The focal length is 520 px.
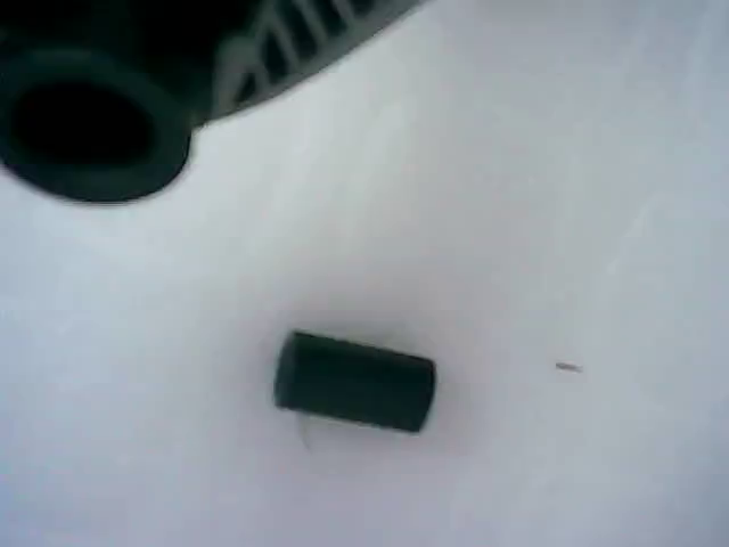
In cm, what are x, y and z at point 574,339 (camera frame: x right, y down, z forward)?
(11.3, 3.8, 27.1)

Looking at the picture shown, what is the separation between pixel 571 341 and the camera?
27.1 centimetres

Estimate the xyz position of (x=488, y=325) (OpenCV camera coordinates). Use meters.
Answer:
(0.068, 0.031, 0.271)

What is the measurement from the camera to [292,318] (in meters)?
0.27

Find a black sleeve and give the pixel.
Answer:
(85, 127)

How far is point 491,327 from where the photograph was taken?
27.1 cm

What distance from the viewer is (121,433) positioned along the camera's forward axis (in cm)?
26.3

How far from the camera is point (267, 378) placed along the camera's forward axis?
0.27 meters

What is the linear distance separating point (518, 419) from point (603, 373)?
50 mm

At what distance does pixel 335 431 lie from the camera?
0.26 m

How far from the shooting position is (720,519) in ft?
0.84

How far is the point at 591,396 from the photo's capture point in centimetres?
26.6
